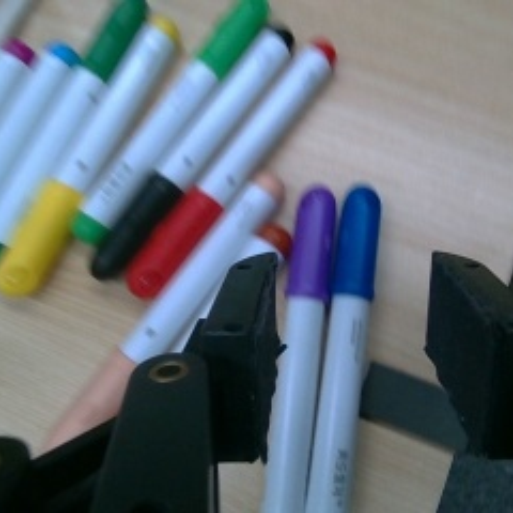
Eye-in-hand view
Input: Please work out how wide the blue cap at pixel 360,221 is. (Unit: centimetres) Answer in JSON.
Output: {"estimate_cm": 1.5}
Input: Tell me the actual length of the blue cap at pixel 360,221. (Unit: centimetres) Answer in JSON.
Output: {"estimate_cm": 4.5}
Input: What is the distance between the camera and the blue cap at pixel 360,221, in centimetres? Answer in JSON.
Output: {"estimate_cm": 18.3}
